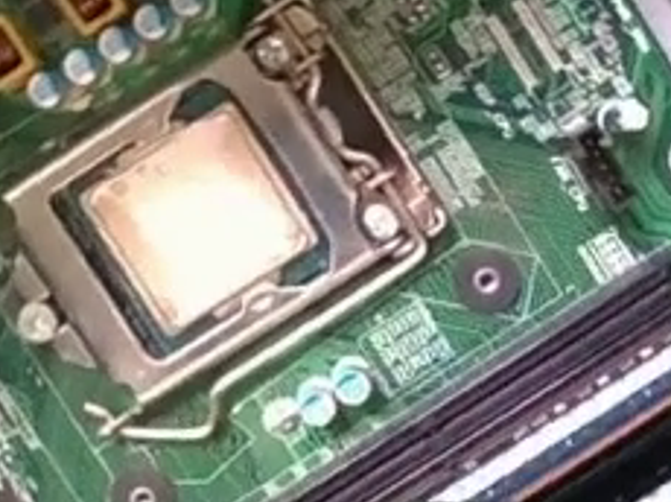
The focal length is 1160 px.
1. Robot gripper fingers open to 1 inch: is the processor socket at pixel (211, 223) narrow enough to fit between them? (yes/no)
No
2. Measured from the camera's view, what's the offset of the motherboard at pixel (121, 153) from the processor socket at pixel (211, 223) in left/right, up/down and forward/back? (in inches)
0.6 inches left; 0.5 inches up; 0.0 inches back
